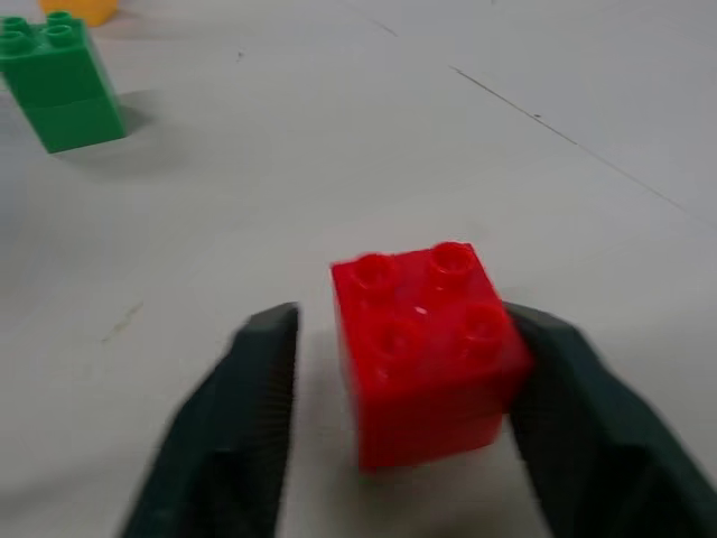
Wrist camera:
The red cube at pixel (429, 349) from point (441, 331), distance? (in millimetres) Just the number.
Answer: 4
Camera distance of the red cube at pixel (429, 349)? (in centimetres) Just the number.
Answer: 8
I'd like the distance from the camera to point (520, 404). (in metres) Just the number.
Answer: 0.08
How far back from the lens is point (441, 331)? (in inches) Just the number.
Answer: 3
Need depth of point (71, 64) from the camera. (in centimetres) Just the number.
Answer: 16
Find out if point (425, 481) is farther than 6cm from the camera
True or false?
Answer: True
